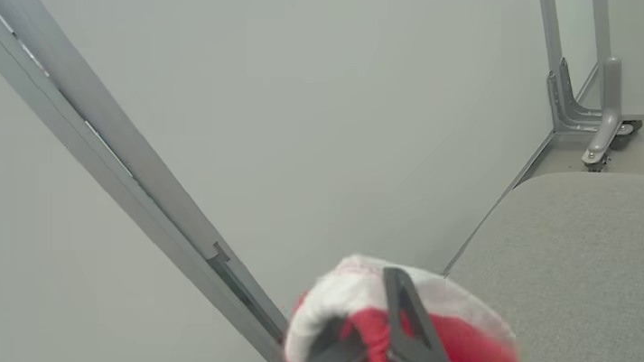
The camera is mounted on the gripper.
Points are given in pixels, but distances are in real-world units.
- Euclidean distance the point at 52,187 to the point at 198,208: 155 mm
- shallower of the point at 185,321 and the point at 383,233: the point at 185,321
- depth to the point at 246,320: 646 mm
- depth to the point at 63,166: 503 mm
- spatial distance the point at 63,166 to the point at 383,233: 449 mm
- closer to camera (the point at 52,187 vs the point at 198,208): the point at 52,187
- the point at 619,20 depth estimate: 820 mm
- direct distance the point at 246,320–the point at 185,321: 89 mm
